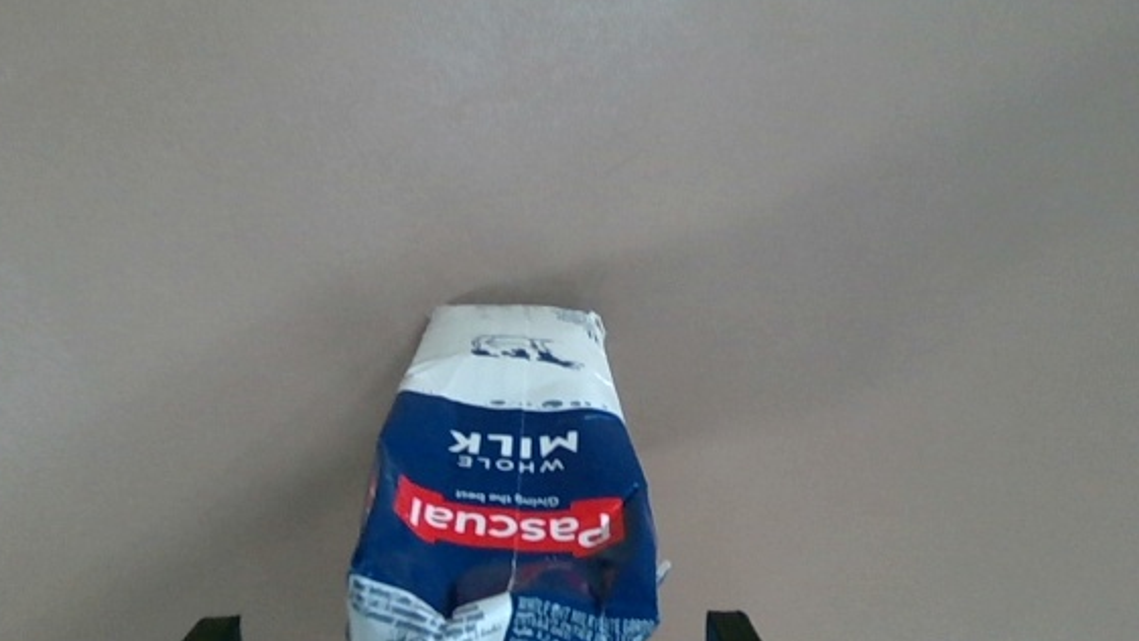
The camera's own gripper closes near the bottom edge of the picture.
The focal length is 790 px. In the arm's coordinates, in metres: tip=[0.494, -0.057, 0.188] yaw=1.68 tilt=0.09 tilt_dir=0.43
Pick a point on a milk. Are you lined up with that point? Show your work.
Milk: at (502, 562)
Spot straight below the gripper: (474, 627)
Error right in the image: about 0.006 m
Error up in the image: about 0.009 m
Image right, in the arm's axes = (cos(yaw), sin(yaw)) = (cos(1.68), sin(1.68)) = (-0.109, 0.994)
Image up, in the arm's axes = (-sin(yaw), cos(yaw)) = (-0.994, -0.109)
Move = error right * image right + error up * image up = 0.006 * (-0.109, 0.994) + 0.009 * (-0.994, -0.109) = (-0.010, 0.005) m
Goal = tip + move = (0.494, -0.057) + (-0.010, 0.005) = (0.484, -0.052) m
Length of the move = sqrt((-0.010)^2 + 0.005^2) = 0.011 m
Lined up (within 0.02 m)? 0.011 < 0.02, so yes
